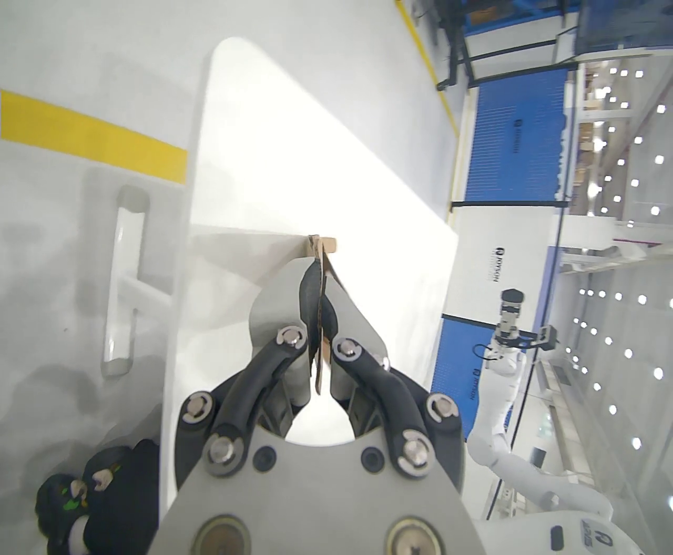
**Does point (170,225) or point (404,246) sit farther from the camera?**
point (170,225)

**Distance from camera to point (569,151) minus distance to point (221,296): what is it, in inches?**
91.5

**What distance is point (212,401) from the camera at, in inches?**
2.9

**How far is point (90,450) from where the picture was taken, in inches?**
25.2

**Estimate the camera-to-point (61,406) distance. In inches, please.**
22.9

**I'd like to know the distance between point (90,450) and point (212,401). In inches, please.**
36.9

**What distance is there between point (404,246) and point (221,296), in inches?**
16.7

